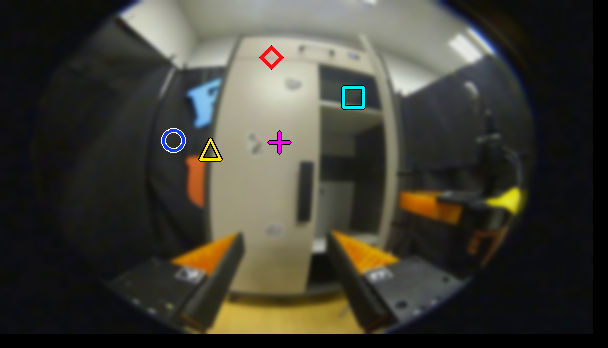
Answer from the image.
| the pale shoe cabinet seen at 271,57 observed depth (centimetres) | 37 |
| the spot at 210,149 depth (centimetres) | 33 |
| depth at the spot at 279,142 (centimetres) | 36 |
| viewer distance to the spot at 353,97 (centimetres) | 63 |
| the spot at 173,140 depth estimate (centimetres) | 70 |
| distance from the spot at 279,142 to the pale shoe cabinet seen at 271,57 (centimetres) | 30 |
